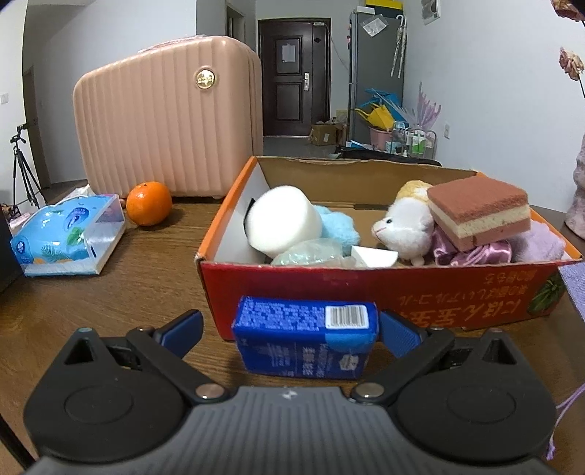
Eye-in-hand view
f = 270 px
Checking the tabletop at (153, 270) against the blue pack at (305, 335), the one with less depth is the blue pack.
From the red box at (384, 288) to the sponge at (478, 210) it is 9.8 cm.
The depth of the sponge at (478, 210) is 16.4 cm.
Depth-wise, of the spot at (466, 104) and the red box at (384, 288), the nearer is the red box at (384, 288).
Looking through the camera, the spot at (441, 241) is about 22.9 cm away.
